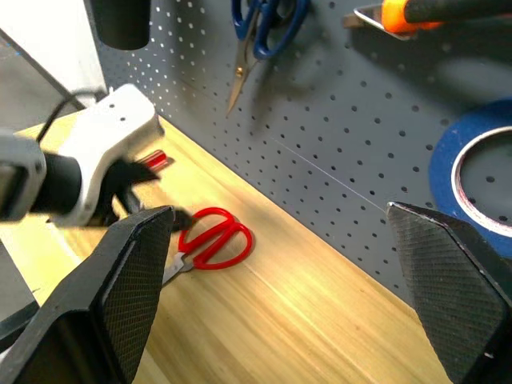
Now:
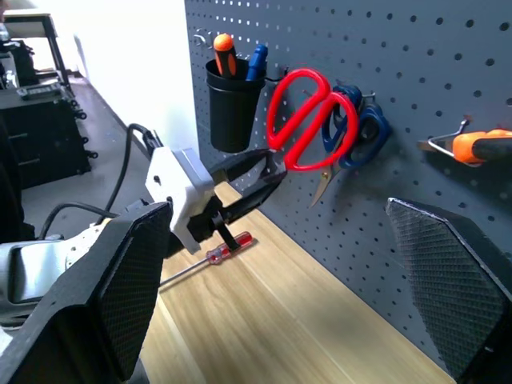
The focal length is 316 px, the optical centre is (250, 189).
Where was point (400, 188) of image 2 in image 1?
[322, 82]
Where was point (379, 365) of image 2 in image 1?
[302, 272]
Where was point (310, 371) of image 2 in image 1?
[233, 288]
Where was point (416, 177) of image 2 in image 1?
[340, 66]
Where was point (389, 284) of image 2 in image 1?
[312, 192]
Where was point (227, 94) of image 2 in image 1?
out of view
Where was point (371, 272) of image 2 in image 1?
[295, 183]
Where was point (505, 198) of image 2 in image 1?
[432, 81]
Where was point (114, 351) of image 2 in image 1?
on the gripper
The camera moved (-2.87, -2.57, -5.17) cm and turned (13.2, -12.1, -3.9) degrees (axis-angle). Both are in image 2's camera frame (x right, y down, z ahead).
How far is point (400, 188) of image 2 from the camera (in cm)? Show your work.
Same point in image 1: (322, 82)
Lens distortion: small
Without the rotation = (322, 82) rotated by (-13.2, 12.1, 3.9) degrees = (397, 161)
Disparity in y = 161 - 188 = -27 px
Pixels from centre = 161 - 189 = -28 px
Depth = (focal length * move down - pixels from centre * move ahead) / disparity = (316 * (-2.57) - (-28) * (-5.17)) / (-27) = (-812.12 - 144.76) / (-27) = -956.88 / (-27) = 35.4 cm
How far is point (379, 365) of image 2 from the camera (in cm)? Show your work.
Same point in image 1: (302, 272)
Lens distortion: small
Without the rotation = (302, 272) rotated by (-13.2, 12.1, 3.9) degrees = (374, 371)
Disparity in y = 371 - 365 = 6 px, too small to triangulate
Depth by eye ~ 37.2 cm
